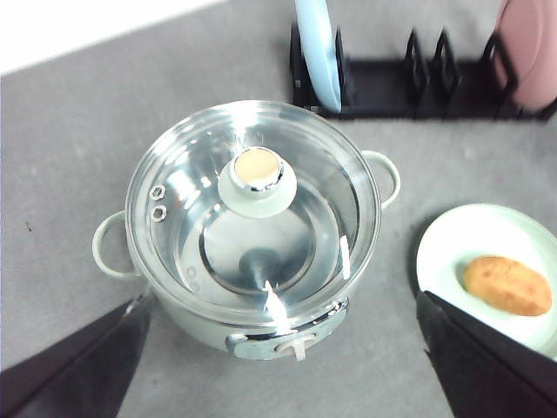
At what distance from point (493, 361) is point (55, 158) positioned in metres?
0.620

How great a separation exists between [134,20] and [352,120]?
0.417 meters

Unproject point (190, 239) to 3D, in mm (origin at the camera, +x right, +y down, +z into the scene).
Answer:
(-117, 36, 465)

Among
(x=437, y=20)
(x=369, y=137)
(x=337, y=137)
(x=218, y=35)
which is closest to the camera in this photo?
(x=337, y=137)

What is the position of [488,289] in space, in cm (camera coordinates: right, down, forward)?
(22.9, 9.4, 45.9)

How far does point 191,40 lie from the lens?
69.1 centimetres

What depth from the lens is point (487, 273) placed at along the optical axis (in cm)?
45.8

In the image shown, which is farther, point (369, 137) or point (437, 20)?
point (437, 20)

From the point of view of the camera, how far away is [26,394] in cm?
7.3

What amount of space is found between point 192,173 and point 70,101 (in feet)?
1.052

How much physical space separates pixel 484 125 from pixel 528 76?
0.101 m

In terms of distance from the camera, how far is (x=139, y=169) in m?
0.389

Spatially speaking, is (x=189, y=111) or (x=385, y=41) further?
(x=385, y=41)

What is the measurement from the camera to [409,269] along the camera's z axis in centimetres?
51.0

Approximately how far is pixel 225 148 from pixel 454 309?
364 millimetres

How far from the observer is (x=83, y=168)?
0.561m

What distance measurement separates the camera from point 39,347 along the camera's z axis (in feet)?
1.457

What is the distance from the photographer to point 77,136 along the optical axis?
1.923ft

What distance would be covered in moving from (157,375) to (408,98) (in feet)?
1.743

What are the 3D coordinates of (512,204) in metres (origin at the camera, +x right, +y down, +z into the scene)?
(0.316, -0.006, 0.565)

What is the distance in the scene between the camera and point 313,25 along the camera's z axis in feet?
1.501

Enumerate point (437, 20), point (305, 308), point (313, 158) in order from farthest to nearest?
1. point (437, 20)
2. point (313, 158)
3. point (305, 308)

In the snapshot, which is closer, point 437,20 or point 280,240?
point 280,240
